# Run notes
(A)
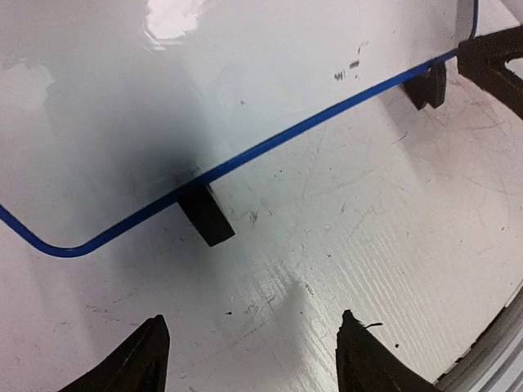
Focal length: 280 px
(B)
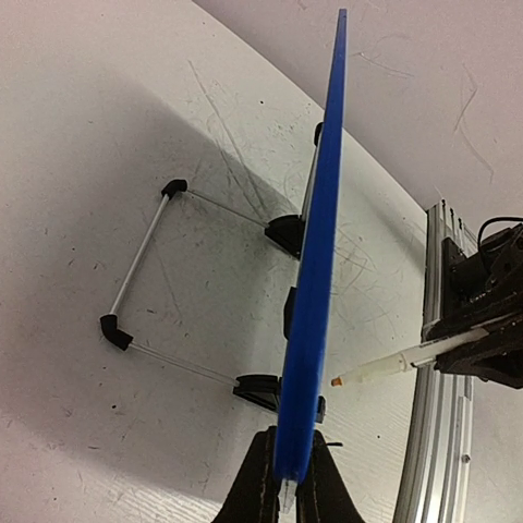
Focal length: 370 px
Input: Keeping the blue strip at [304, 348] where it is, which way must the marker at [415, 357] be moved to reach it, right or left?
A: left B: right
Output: A: left
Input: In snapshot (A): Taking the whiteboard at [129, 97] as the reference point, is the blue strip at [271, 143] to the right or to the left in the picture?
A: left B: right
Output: B: right
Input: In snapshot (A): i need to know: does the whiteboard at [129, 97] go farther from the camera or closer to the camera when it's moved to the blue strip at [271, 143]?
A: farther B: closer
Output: A: farther
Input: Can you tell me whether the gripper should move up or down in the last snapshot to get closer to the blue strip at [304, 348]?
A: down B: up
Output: B: up
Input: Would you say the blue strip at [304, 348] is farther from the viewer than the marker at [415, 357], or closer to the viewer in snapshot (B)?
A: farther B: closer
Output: B: closer
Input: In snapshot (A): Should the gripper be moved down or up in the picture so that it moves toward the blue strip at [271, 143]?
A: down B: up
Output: B: up
